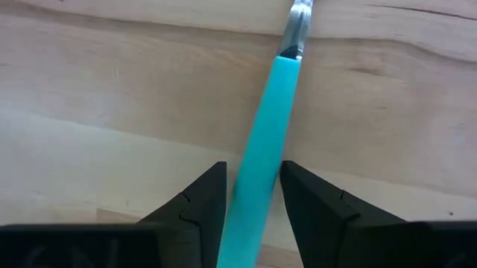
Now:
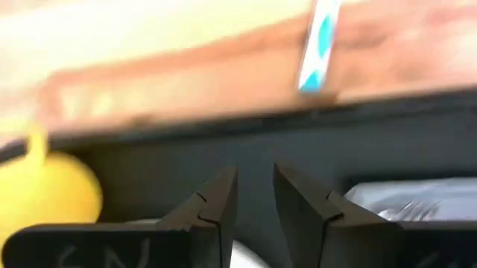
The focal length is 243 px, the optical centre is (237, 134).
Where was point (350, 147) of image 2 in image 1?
out of view
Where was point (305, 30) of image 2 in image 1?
out of view
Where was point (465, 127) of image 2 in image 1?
out of view
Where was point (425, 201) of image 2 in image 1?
out of view
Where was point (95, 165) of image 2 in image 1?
out of view
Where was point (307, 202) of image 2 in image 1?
on the gripper
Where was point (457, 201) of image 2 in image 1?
out of view
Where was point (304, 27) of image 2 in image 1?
out of view
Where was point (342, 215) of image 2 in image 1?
on the gripper
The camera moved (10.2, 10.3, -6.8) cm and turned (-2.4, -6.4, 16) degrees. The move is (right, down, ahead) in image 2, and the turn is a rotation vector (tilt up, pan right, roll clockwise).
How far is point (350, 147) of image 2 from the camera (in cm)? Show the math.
Match in image 1: out of view, so can't triangulate
Depth ~ 18.1 cm
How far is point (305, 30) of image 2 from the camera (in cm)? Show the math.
Match in image 1: out of view, so can't triangulate
Depth ~ 16.3 cm
